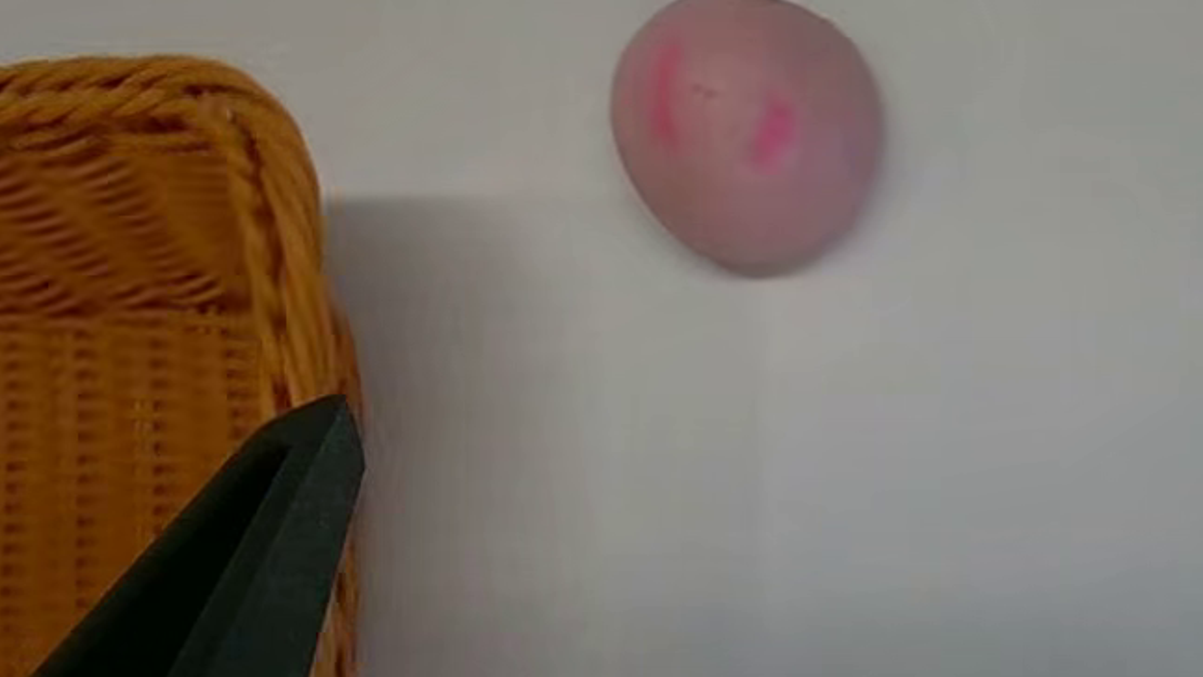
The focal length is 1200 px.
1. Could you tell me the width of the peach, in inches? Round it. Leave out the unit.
3
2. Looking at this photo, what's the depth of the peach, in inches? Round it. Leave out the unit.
11
